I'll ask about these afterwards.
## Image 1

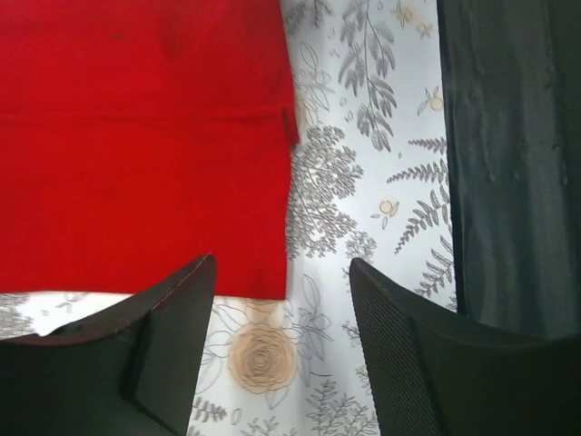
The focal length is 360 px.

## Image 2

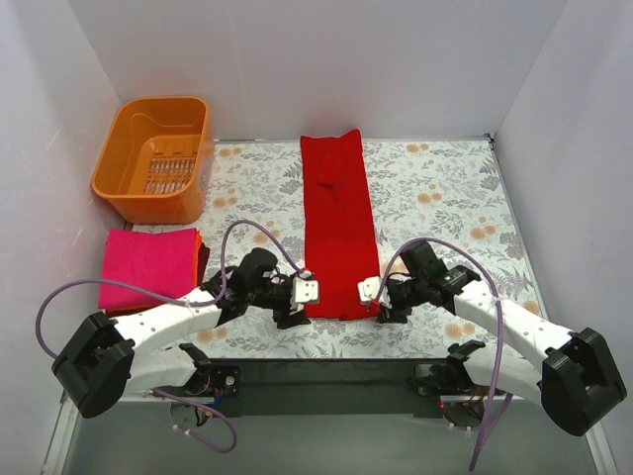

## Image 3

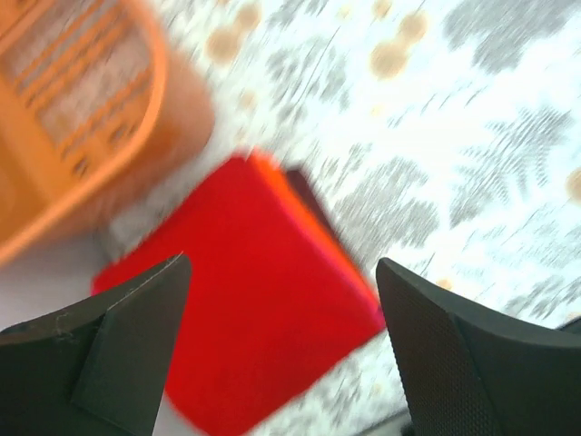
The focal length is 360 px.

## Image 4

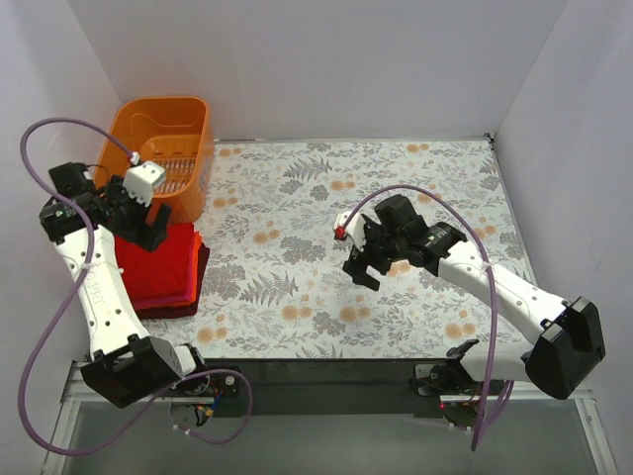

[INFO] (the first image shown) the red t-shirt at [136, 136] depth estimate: 0.226m
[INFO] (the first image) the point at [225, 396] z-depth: 0.207m
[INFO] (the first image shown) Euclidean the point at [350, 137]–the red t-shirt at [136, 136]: 0.136m
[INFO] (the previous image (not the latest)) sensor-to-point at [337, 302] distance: 0.331m
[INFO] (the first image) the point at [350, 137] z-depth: 0.222m
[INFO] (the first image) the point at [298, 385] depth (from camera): 0.205m
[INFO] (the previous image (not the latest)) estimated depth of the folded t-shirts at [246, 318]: 0.344m
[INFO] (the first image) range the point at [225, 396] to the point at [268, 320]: 0.051m
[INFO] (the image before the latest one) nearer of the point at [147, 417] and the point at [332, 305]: the point at [147, 417]
